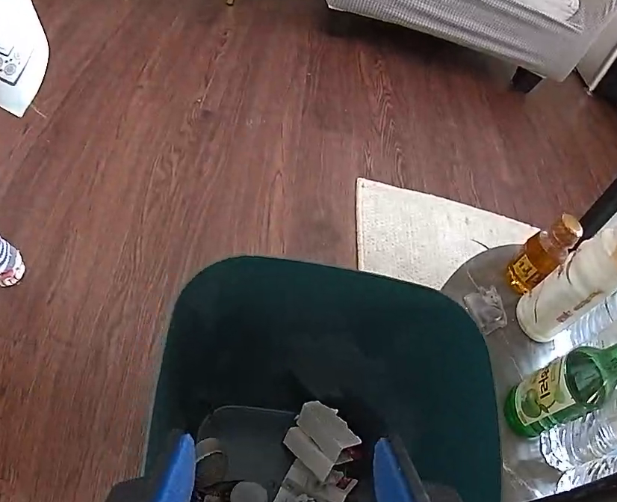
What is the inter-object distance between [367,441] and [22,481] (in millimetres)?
402

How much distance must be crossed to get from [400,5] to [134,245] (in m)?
0.790

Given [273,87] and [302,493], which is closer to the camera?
[302,493]

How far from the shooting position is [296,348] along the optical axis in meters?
0.401

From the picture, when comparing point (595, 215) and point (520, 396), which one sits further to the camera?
point (595, 215)

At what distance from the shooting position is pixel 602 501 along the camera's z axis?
250 mm

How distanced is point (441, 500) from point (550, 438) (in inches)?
17.20

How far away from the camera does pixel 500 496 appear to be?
240 millimetres

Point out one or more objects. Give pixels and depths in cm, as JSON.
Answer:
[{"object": "dark green rounded-square bin", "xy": [326, 354], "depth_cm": 40.8}]

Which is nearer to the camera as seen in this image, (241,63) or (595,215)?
(595,215)

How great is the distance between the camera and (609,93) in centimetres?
137.5

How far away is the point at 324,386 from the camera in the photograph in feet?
1.539

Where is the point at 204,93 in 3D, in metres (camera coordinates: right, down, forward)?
(-0.195, -0.308, 0.838)

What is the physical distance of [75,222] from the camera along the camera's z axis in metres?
0.614

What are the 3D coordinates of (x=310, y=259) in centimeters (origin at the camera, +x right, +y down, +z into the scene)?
(0.3, 1.2, 66.4)

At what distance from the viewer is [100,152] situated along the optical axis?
2.307 feet

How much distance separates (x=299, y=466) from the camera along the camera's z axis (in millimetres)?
471

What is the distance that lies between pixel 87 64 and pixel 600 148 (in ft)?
4.467
